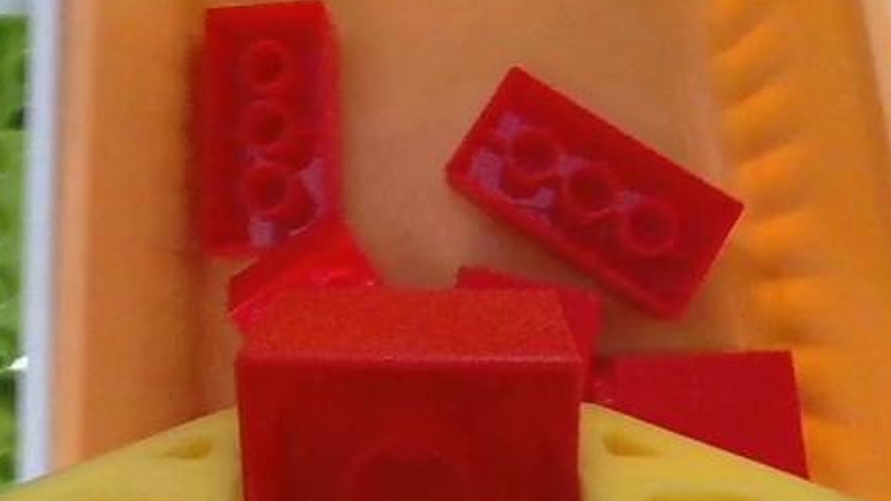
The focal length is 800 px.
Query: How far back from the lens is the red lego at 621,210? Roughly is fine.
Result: 7 in
